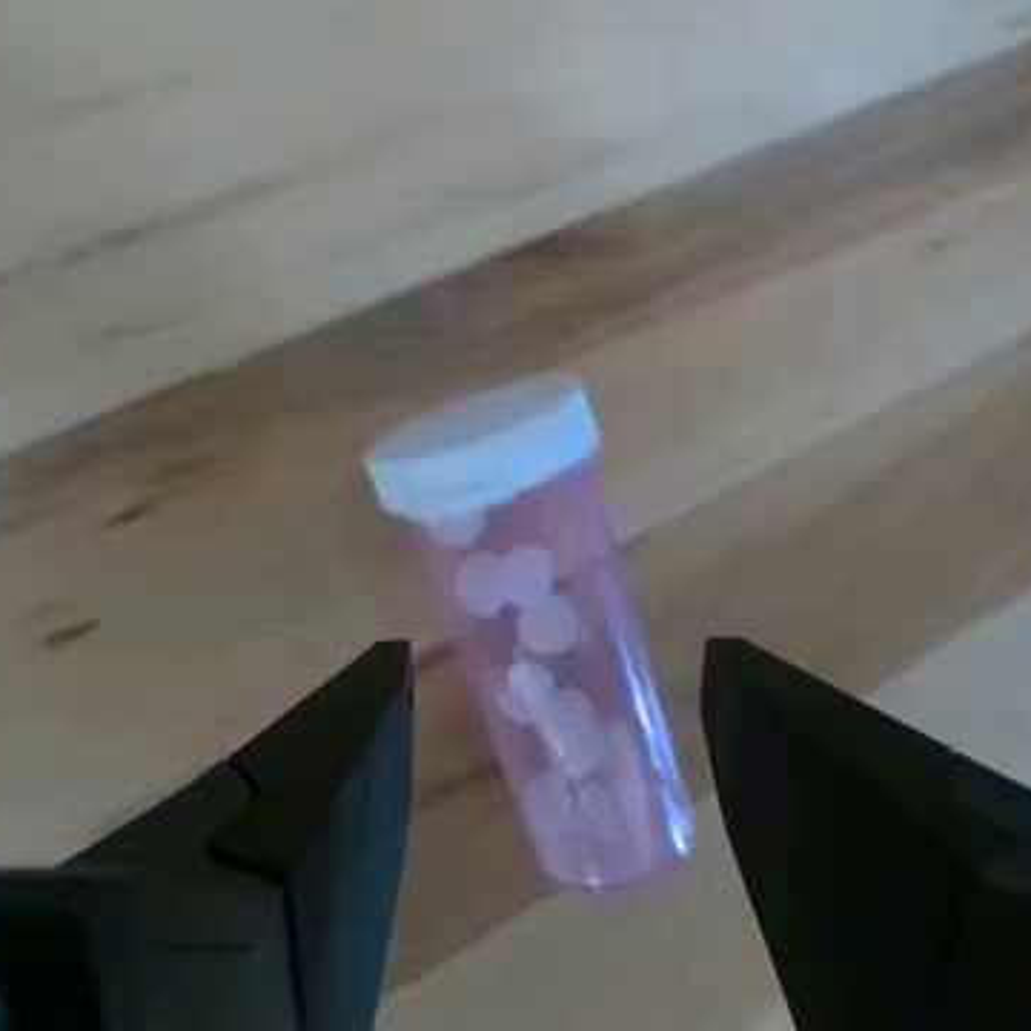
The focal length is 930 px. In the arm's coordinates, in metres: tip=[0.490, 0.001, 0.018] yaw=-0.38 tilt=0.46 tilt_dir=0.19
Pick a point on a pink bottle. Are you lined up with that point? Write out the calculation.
Pink bottle: pixel (488, 468)
Spot straight below the gripper: (523, 645)
Gap right in the picture ≈ -0.008 m
Gap up in the picture ≈ 0.024 m
Picture right, in the arm's axes = (cos(yaw), sin(yaw)) = (cos(-0.38), sin(-0.38)) = (0.929, -0.371)
Picture up, in the arm's axes = (-sin(yaw), cos(yaw)) = (0.371, 0.929)
Move = gap right × picture right + gap up × picture up = -0.008 × (0.929, -0.371) + 0.024 × (0.371, 0.929) = (0.001, 0.025) m
Target = tip + move = (0.490, 0.001) + (0.001, 0.025) = (0.491, 0.026) m
Length of the move = √(0.001² + 0.025²) = 0.025 m
Lined up (within 0.02 m)? 0.025 ≥ 0.02, so no
